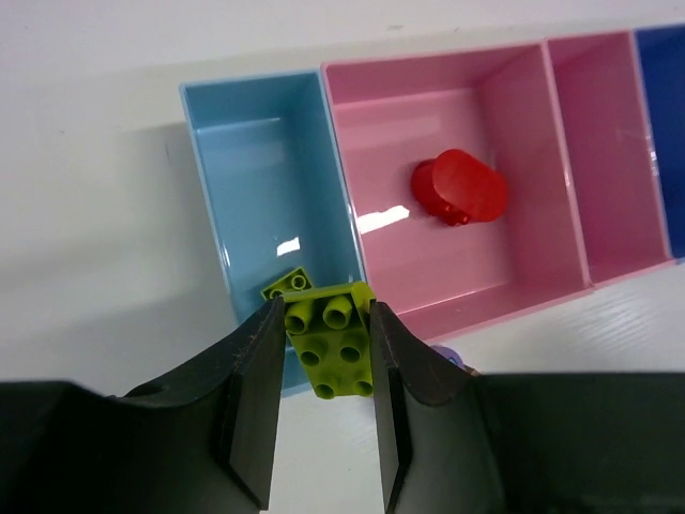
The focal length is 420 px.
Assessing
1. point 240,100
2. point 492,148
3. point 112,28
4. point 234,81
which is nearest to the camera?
point 234,81

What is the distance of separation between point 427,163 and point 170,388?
0.854 feet

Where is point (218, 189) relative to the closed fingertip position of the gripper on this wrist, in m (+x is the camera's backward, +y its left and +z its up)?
(-0.124, 0.077, 0.063)

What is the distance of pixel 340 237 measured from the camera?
0.25 m

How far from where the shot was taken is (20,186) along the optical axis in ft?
0.81

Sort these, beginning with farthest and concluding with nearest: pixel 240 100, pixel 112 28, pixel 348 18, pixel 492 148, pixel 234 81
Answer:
pixel 492 148 → pixel 348 18 → pixel 112 28 → pixel 240 100 → pixel 234 81

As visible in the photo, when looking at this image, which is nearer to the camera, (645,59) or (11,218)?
(11,218)

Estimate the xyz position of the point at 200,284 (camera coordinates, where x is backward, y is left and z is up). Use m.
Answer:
(-0.274, 0.096, -0.017)

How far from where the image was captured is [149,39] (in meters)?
0.27

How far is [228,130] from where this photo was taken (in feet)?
0.90

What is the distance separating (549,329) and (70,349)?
0.35m

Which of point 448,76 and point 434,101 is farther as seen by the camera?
point 434,101

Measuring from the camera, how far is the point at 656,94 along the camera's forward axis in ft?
1.14

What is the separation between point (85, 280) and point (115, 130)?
3.75 inches

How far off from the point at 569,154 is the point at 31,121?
0.39 metres

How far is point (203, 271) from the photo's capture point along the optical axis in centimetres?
27.5

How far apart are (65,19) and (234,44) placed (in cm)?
10.0

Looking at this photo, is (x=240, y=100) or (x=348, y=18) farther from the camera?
(x=348, y=18)

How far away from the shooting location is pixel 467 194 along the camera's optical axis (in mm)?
288

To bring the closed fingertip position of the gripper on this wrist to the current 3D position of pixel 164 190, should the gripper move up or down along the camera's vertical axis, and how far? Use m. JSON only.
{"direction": "up", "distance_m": 0.062}

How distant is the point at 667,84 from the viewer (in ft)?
1.10

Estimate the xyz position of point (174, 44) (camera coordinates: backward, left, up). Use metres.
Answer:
(-0.270, 0.112, 0.139)

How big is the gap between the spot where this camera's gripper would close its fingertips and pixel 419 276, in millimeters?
175

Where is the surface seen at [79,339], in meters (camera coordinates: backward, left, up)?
(-0.255, 0.164, -0.051)

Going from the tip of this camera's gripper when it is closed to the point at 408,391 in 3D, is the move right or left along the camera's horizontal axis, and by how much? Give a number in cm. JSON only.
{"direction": "right", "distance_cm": 1.7}

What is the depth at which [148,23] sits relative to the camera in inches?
10.48

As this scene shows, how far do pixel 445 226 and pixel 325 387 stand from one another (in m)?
0.19
